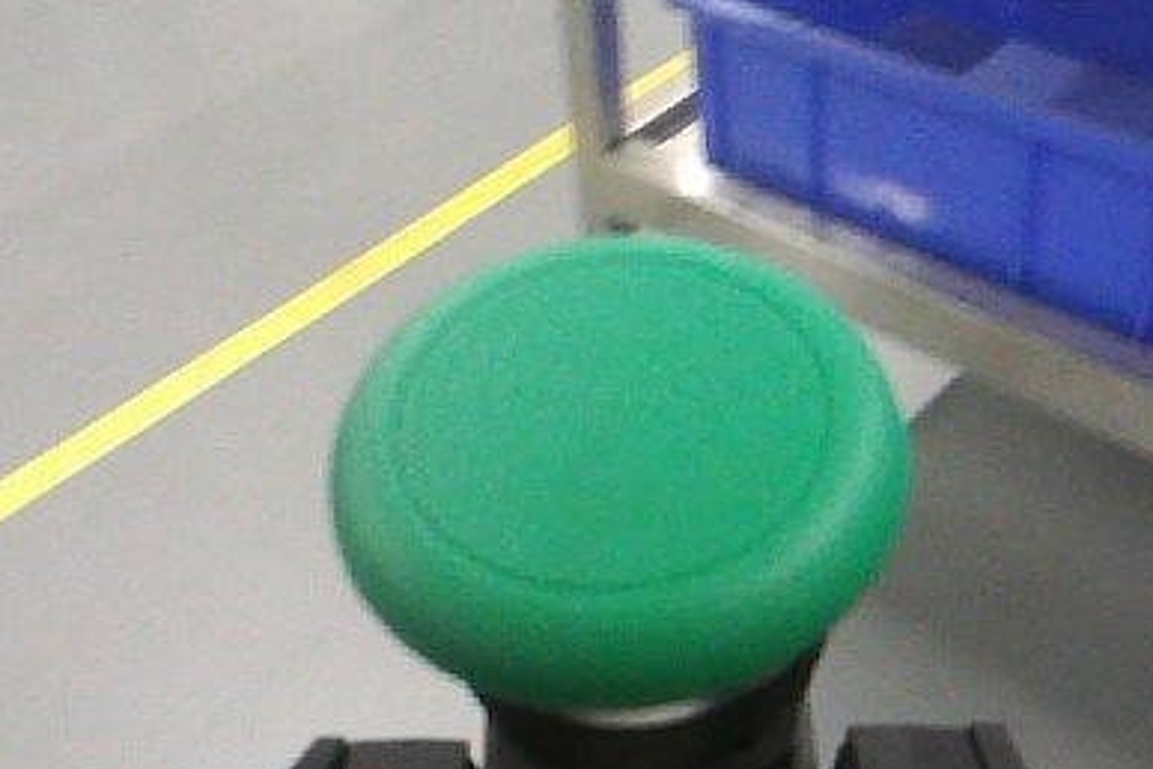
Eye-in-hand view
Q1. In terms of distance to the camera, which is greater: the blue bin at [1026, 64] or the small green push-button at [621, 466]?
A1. The blue bin.

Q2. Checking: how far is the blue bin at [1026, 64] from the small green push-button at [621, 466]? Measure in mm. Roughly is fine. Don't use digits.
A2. One thousand three hundred twelve millimetres.

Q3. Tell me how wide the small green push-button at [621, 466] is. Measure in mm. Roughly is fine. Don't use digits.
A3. Thirty-nine millimetres.

